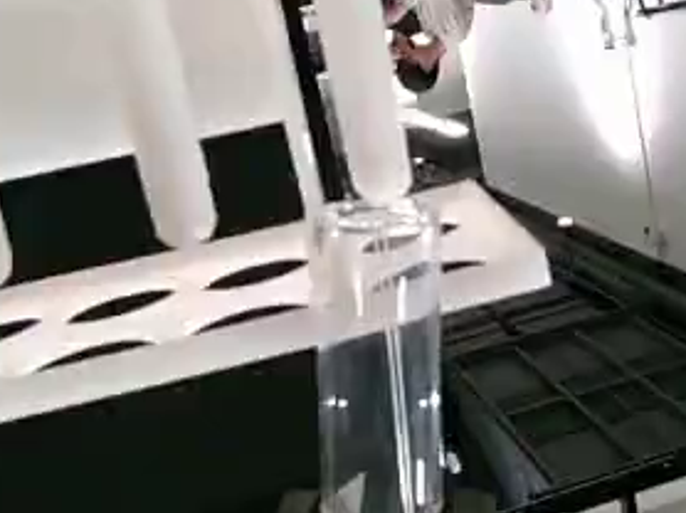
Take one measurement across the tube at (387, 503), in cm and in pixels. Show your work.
Physical size ~ 1.7 cm
Endpoints: (321, 505), (440, 503)
Size in the image = sqrt((440 - 321)**2 + (505 - 503)**2) = 119 px
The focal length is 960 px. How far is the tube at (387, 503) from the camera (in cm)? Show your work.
Distance from the camera = focal length * physical size / size in the image = 960 * 1.7 / 119 = 13.7 cm
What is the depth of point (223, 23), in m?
0.172
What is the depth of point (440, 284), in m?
0.142
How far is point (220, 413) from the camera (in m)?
1.405
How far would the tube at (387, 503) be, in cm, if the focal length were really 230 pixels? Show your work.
Distance from the camera = focal length * physical size / size in the image = 230 * 1.7 / 119 = 3.3 cm
